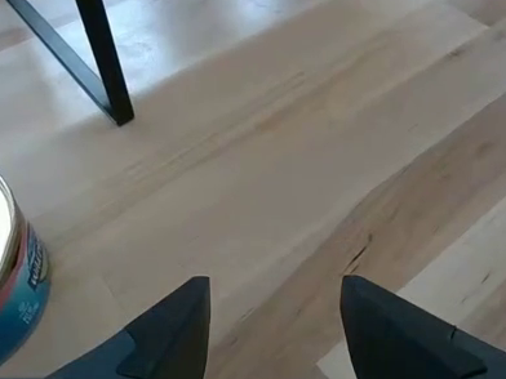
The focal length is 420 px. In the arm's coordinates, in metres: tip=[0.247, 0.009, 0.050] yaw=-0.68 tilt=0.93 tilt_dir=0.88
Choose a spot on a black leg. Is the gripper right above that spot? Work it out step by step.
Black leg: pixel (106, 66)
Spot straight below the gripper: (266, 362)
Gap right in the picture ≈ -0.076 m
Gap up in the picture ≈ 0.129 m
Picture right, in the arm's axes = (cos(yaw), sin(yaw)) = (cos(-0.68), sin(-0.68)) = (0.778, -0.629)
Picture up, in the arm's axes = (-sin(yaw), cos(yaw)) = (0.629, 0.778)
Move = gap right × picture right + gap up × picture up = -0.076 × (0.778, -0.629) + 0.129 × (0.629, 0.778) = (0.022, 0.148) m
Target = tip + move = (0.247, 0.009) + (0.022, 0.148) = (0.269, 0.157) m
Length of the move = √(0.022² + 0.148²) = 0.150 m
Lined up (within 0.02 m)? 0.150 ≥ 0.02, so no
